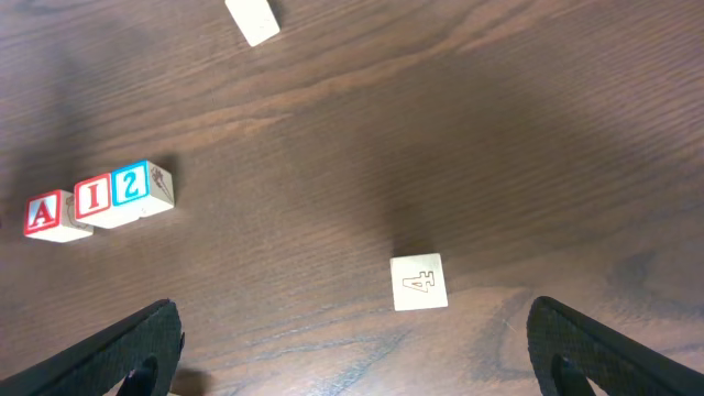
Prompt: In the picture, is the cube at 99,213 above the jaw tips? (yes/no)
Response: Yes

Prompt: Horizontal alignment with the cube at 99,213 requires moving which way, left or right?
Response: Left

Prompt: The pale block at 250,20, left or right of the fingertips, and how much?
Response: 83mm to the left

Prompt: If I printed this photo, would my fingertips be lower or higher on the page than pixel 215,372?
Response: Higher

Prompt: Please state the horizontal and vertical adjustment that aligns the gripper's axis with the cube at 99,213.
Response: 180mm to the left / 46mm down

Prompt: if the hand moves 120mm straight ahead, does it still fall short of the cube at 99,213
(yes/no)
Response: Yes

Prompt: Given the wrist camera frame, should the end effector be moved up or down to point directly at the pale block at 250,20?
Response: Up

